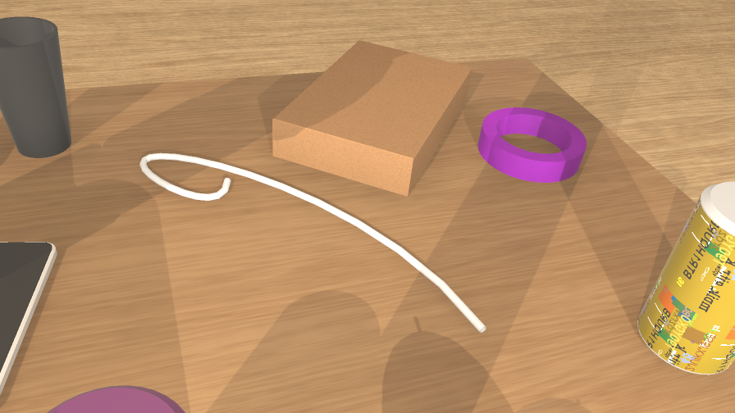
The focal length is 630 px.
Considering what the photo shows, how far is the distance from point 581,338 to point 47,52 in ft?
1.563

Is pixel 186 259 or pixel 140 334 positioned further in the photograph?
pixel 186 259

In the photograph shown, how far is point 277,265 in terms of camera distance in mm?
483

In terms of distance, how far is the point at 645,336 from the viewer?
1.461 ft

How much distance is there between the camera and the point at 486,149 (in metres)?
0.622

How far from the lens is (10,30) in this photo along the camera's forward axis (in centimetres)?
54.2

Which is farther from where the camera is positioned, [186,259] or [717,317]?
[186,259]

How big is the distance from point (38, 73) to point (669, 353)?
530 mm

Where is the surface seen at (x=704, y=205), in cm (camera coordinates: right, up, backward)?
(20.7, 0.1, -38.7)

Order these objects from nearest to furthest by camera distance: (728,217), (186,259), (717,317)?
(728,217)
(717,317)
(186,259)

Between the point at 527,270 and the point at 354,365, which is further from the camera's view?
the point at 527,270

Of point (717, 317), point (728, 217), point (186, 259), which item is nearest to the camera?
point (728, 217)

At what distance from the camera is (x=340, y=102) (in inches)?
24.00

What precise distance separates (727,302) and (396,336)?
210 mm

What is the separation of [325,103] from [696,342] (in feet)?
1.223

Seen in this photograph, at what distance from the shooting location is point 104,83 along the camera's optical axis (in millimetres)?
2098

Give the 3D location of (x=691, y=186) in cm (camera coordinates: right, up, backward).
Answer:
(98.0, 6.1, -190.2)

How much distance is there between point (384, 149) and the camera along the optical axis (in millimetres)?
549

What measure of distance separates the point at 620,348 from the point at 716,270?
9.5 centimetres

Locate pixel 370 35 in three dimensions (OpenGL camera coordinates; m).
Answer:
(0.012, 0.710, -2.608)

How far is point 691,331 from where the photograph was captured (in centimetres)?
41.2

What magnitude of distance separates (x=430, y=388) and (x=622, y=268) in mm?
211

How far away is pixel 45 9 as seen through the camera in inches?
100.06
